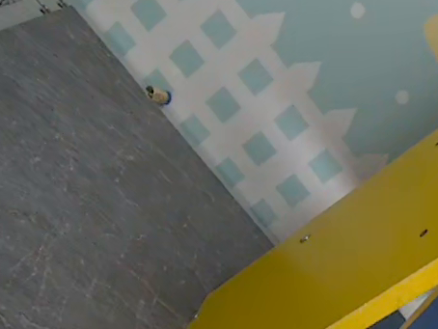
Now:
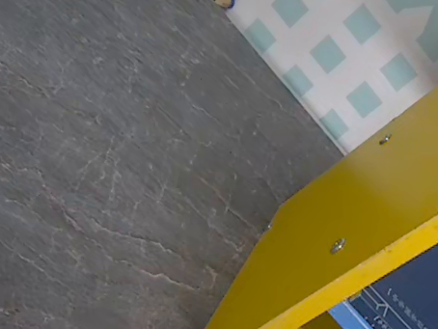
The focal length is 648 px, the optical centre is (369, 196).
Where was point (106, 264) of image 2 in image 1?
out of view
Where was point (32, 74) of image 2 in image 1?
out of view
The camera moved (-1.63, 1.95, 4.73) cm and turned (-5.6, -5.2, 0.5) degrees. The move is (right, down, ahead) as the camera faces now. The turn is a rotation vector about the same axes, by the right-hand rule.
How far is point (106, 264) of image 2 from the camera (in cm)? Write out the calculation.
Match in image 1: out of view, so can't triangulate
Estimated depth ≈ 41.3 cm
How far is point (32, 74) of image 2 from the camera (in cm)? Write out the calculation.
Match in image 1: out of view, so can't triangulate
Estimated depth ≈ 43.9 cm
